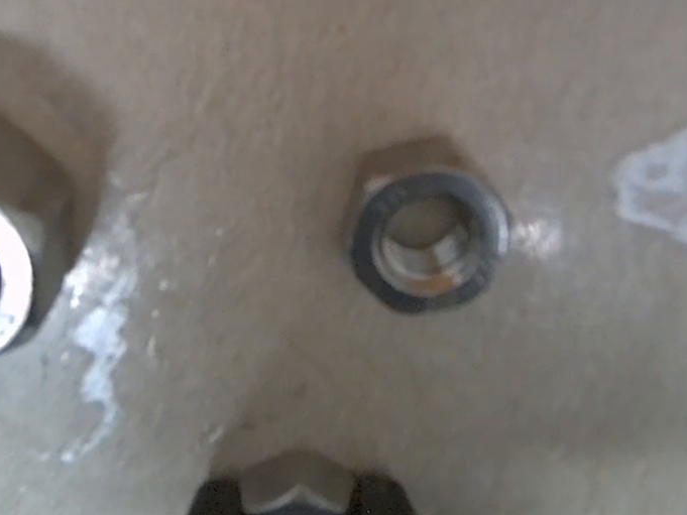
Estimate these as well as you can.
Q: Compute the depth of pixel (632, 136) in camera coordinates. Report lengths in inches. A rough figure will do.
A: 3 in.
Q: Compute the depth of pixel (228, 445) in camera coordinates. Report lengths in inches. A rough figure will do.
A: 4 in.
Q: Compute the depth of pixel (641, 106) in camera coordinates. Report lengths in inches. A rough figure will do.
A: 3 in.
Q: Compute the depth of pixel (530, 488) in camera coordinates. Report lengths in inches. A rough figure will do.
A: 4 in.
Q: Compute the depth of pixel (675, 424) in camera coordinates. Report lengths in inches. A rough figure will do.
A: 4 in.
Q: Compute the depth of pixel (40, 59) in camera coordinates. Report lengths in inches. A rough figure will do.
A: 3 in.
